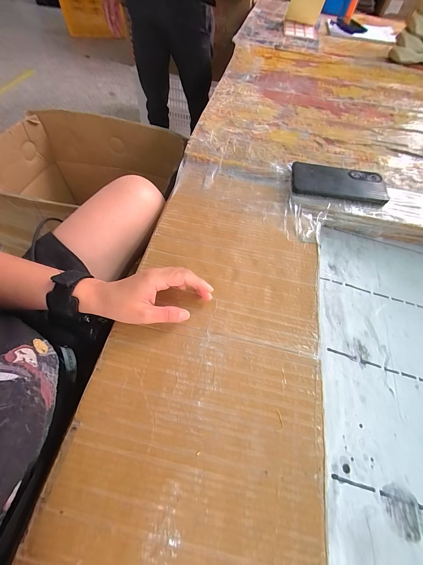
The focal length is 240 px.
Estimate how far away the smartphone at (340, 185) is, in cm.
43.2
